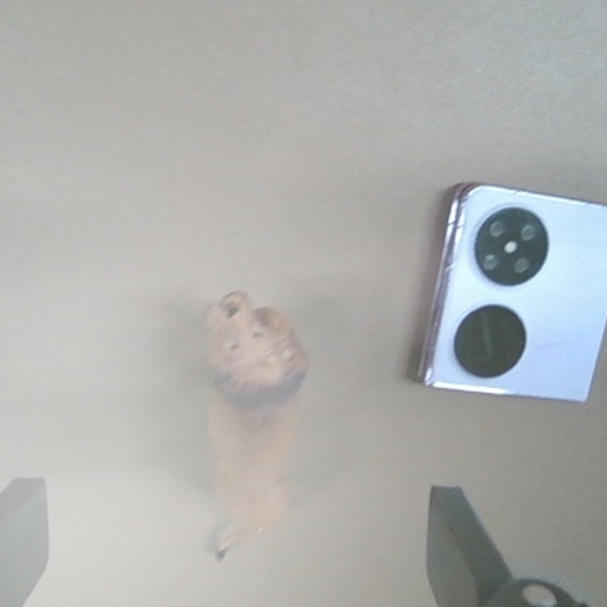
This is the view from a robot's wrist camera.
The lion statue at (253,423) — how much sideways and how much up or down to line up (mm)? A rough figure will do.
Right 2 mm, up 11 mm.
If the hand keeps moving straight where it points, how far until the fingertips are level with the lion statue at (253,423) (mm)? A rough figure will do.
Around 47 mm.
